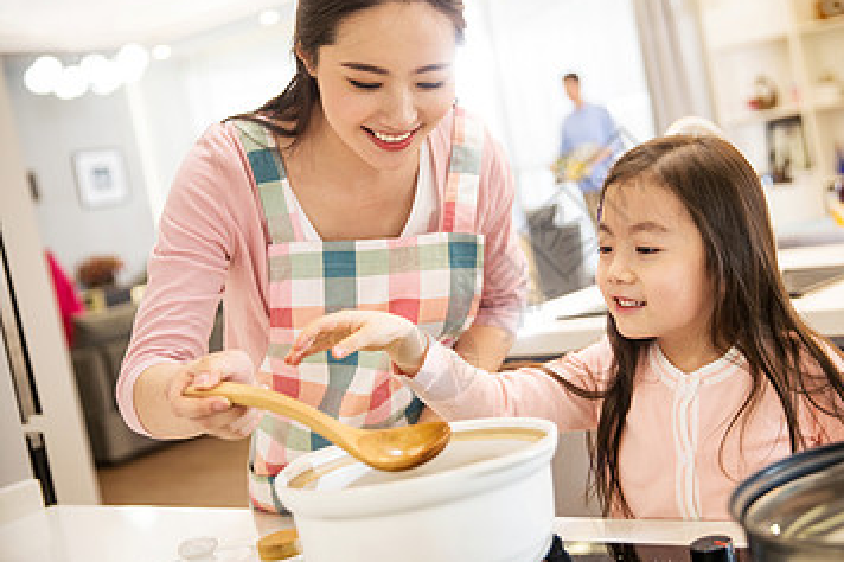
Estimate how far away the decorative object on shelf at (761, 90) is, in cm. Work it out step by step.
Edge pixels: (763, 74), (763, 110)
True span: about 21.2 cm
Span in the image = 110 - 74 = 36 px
Focal length: about 1130 px
Distance from the camera = focal length * true span / span in the image = 1130 * 21.2 / 36 = 665.4 cm
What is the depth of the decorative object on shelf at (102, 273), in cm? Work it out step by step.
Edge pixels: (76, 272), (122, 267)
True span: about 31.1 cm
Span in the image = sqrt((122 - 76)^2 + (272 - 267)^2) = 46 px
Distance from the camera = focal length * true span / span in the image = 1130 * 31.1 / 46 = 764.0 cm
